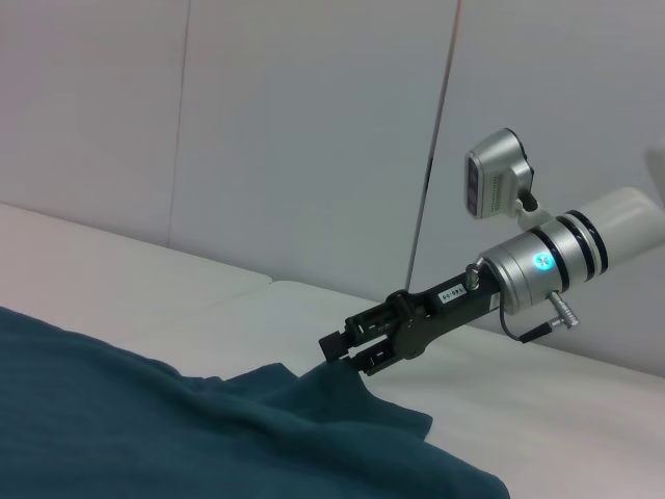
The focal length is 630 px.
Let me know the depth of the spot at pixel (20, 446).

In camera coordinates, the spot at pixel (20, 446) has a depth of 41.0 centimeters.

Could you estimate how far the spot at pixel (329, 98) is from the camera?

From where the picture was taken, the spot at pixel (329, 98) is about 86.2 centimeters away.

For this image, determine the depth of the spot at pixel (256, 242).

The photo places the spot at pixel (256, 242) at a depth of 94.6 centimeters.

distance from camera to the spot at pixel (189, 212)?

The spot at pixel (189, 212) lies at roughly 98.0 centimeters from the camera.

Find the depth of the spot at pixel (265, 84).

The estimated depth of the spot at pixel (265, 84) from the camera is 89.5 centimeters.

